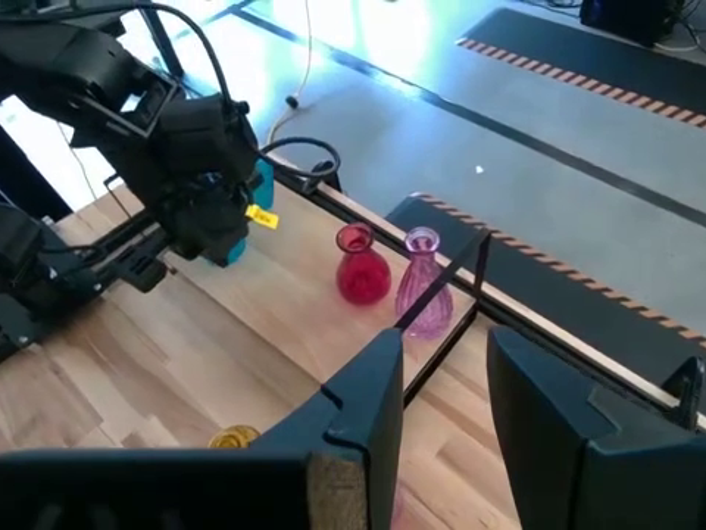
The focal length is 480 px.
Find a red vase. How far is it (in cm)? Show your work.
Location: (364, 273)
Endpoints: (340, 264), (387, 264)
Size in the image = 387 - 340 = 47 px
Real size ~ 5.6 cm
Depth = focal length * real size / size in the image = 480 * 5.6 / 47 = 57.2 cm
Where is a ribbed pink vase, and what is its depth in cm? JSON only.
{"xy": [422, 242], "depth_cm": 47.2}
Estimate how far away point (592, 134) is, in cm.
214.1
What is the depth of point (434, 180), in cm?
203.0
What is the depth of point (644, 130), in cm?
213.8
